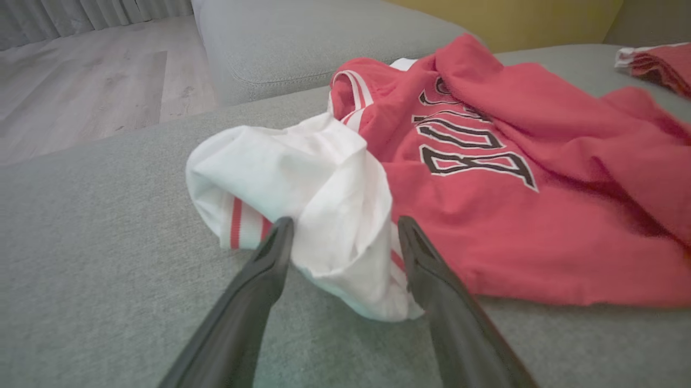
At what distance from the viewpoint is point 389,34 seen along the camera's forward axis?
50.2 centimetres

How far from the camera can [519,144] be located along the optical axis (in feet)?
0.550

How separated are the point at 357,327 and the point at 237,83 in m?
0.464

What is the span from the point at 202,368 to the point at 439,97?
0.769ft

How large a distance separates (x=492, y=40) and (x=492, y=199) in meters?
0.646

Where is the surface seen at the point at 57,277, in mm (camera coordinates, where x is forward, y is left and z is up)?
(123, 143, -36)

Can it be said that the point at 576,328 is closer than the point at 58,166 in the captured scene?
Yes

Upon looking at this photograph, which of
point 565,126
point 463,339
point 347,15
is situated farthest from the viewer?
point 347,15

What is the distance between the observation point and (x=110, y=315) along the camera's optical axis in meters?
0.109

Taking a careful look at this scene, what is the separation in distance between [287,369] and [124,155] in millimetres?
217

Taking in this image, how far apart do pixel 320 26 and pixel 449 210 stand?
54.8 centimetres

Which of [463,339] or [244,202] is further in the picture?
[244,202]

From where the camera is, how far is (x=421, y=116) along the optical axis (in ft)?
0.658

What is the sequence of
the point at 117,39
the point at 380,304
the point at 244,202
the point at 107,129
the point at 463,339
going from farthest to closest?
the point at 117,39
the point at 107,129
the point at 244,202
the point at 380,304
the point at 463,339

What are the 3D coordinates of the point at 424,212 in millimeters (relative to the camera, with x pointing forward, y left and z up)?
(129, -39, -3)

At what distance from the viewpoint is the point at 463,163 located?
6.17 inches

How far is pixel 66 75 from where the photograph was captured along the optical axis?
147.6 centimetres

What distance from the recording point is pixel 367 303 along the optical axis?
8.9 centimetres

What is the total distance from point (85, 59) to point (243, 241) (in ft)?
8.285

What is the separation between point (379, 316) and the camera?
93 millimetres

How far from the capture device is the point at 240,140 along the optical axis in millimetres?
106

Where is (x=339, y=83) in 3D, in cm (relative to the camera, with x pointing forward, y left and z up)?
(21.1, 0.4, 9.8)

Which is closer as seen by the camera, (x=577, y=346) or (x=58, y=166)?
(x=577, y=346)
